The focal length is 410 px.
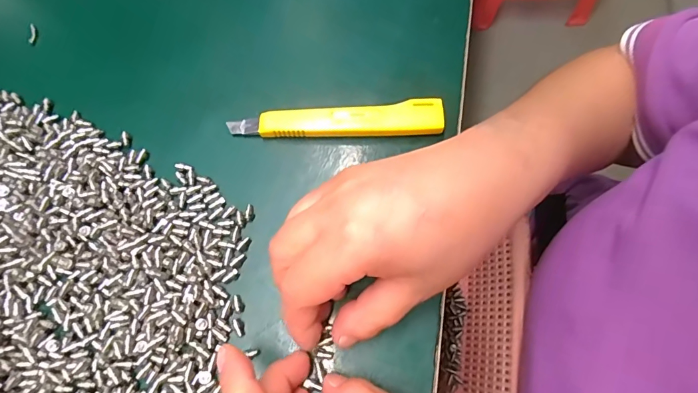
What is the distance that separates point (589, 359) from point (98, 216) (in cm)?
28.2

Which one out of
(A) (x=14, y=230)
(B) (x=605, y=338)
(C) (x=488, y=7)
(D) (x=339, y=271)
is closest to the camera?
(D) (x=339, y=271)

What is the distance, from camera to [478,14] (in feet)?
3.819

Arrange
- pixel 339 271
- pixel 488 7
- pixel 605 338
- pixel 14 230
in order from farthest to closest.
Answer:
pixel 488 7
pixel 14 230
pixel 605 338
pixel 339 271

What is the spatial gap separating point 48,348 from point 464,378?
307mm

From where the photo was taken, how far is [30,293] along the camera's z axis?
0.234 meters

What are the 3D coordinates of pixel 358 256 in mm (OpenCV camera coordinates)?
(4, 25, 173)

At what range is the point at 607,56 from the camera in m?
0.282

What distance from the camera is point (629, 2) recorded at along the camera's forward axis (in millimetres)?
1135

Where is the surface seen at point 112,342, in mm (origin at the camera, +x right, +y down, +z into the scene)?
(-128, 79, 222)

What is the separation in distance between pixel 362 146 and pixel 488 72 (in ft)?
4.054

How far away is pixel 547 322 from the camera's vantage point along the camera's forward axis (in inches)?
9.42

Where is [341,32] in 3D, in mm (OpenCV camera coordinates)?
(-10, -195, 490)

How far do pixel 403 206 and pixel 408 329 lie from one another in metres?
0.084

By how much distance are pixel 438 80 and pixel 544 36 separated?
2.972ft

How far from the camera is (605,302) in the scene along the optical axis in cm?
21.1

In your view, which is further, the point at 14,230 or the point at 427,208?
the point at 14,230

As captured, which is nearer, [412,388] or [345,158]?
[412,388]

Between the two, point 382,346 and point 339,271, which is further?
point 382,346

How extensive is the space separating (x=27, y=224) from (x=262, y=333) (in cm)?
15.3

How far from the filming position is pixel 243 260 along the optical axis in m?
0.237

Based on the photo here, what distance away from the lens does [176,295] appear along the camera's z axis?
0.230 meters

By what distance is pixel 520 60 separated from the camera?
1.311 m
